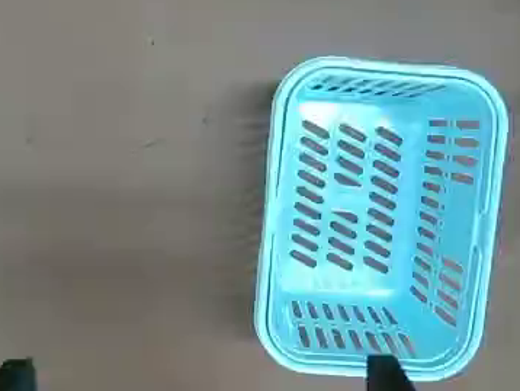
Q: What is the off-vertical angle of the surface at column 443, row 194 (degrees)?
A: 4
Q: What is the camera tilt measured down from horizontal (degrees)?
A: 82
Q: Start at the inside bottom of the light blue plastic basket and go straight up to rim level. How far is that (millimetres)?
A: 148
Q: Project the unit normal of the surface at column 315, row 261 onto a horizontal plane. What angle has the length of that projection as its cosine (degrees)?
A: 89
